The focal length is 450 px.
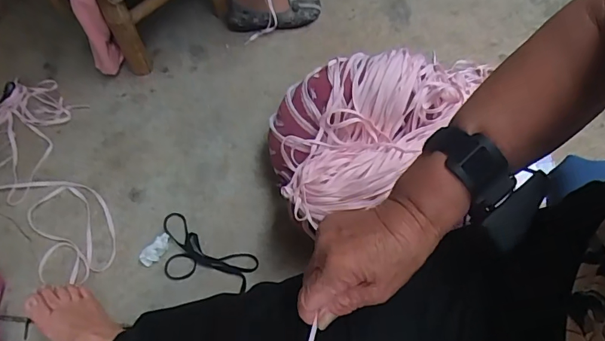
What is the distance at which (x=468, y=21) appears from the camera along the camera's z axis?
113.7cm

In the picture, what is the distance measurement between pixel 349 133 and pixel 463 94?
19.5 cm

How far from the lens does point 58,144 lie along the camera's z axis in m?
0.950

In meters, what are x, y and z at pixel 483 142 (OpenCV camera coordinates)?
(0.129, -0.020, 0.313)

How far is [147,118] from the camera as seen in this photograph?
3.185 feet

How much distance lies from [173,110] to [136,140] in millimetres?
107

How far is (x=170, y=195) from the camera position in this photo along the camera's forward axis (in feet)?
2.888

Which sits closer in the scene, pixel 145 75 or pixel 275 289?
pixel 275 289

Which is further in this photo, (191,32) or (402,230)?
(191,32)

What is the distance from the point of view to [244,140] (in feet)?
3.125

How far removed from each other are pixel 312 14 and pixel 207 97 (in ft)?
1.158

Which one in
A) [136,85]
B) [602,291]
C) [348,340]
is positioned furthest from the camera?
[136,85]

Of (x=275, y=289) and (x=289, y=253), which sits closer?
(x=275, y=289)

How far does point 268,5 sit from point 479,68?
0.511m

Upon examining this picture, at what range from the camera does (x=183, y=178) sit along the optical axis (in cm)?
90.0

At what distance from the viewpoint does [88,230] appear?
0.839m

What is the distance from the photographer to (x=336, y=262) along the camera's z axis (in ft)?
0.991

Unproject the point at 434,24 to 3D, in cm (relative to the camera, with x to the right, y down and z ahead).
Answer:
(34.2, -37.7, 114.1)

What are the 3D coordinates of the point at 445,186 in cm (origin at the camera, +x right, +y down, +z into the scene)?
(10.1, 1.1, 31.0)

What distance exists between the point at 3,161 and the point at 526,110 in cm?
98.8

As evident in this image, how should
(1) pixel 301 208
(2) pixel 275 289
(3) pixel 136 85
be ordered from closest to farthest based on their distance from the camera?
(2) pixel 275 289 < (1) pixel 301 208 < (3) pixel 136 85

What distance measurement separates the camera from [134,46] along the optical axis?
3.236ft

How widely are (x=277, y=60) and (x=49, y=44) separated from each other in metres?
0.599
